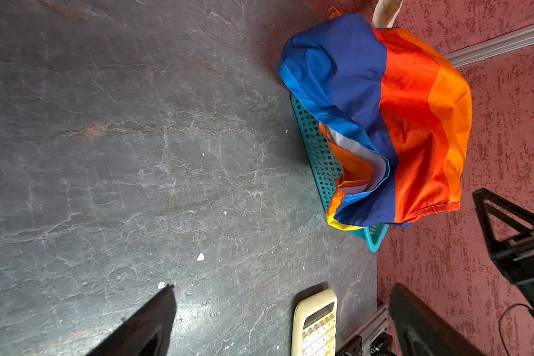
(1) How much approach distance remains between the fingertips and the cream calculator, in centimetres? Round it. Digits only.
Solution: 17
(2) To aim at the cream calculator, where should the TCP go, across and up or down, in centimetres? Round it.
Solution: 6 right, 33 down
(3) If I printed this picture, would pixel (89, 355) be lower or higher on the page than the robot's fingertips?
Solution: lower
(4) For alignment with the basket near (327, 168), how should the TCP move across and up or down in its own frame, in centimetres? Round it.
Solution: 9 right, 9 down
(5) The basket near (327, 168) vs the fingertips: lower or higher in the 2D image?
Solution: higher
